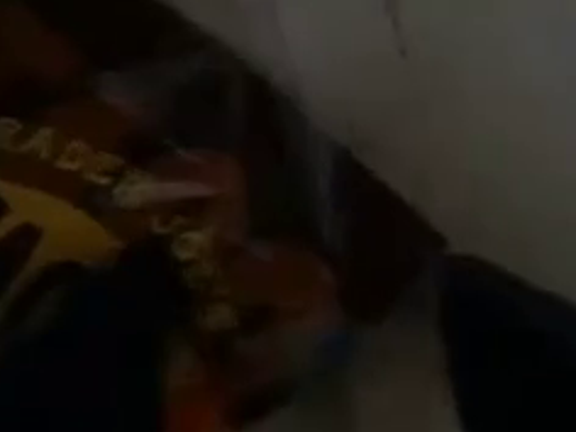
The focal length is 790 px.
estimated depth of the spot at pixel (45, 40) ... 9.9 cm
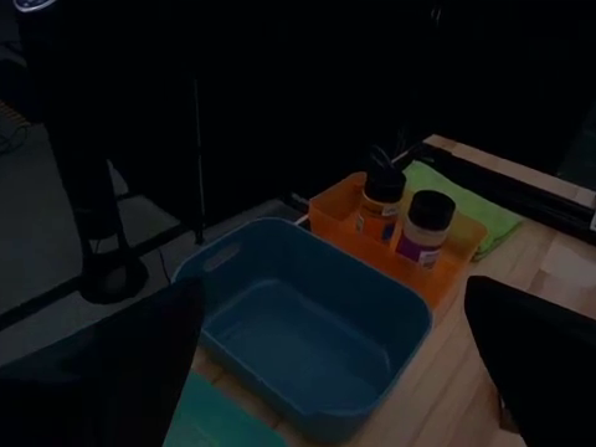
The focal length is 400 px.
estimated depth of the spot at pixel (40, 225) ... 183.9 cm
